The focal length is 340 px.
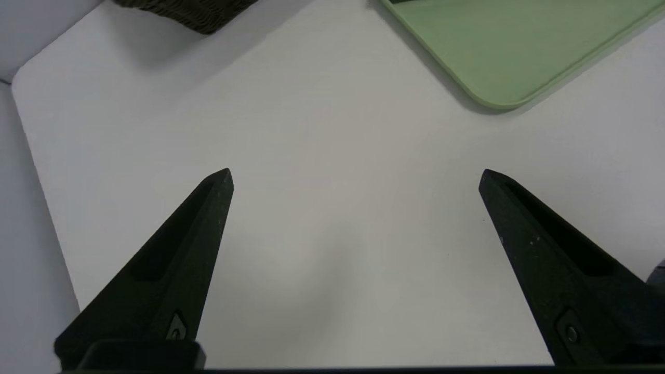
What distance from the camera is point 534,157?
26.0 centimetres

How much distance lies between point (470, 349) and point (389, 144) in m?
0.17

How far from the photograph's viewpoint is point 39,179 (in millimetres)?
404

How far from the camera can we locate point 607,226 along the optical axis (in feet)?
0.78

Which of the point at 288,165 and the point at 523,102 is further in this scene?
the point at 288,165

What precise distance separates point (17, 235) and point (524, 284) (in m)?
0.46

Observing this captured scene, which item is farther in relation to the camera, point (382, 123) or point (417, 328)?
point (382, 123)

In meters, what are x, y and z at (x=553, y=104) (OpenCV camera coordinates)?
(0.177, -0.068, 0.265)

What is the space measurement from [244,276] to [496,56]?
291 mm

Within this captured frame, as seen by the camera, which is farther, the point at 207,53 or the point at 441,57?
the point at 207,53

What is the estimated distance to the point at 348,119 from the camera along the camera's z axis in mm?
306

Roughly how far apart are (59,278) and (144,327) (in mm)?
396

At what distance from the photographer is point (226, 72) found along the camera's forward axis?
0.35m

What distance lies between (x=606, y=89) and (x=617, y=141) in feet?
0.14

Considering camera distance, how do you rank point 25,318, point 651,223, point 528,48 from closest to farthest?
point 651,223, point 528,48, point 25,318

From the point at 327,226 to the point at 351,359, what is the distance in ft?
0.35

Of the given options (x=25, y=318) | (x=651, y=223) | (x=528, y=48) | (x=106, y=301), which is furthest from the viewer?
(x=25, y=318)

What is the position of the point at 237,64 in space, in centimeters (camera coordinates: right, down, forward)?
(-10.0, -13.2, 35.2)

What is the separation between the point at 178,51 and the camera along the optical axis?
37.7 cm

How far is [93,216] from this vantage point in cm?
35.7

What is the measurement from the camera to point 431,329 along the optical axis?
252 mm

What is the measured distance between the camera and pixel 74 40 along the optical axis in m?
0.43

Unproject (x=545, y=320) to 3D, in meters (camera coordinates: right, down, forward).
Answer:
(0.056, 0.034, 0.087)
